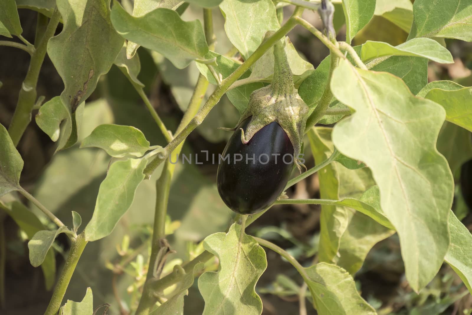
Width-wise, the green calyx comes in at 1.8 inches.
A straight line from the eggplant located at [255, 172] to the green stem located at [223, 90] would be 2.9 inches long.
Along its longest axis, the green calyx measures 4.1 inches.
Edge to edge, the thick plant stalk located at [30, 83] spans 0.5 inches.
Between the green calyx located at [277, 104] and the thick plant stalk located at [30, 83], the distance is 9.9 inches.
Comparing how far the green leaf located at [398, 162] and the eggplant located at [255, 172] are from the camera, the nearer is the green leaf.
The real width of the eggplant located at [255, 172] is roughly 2.2 inches.
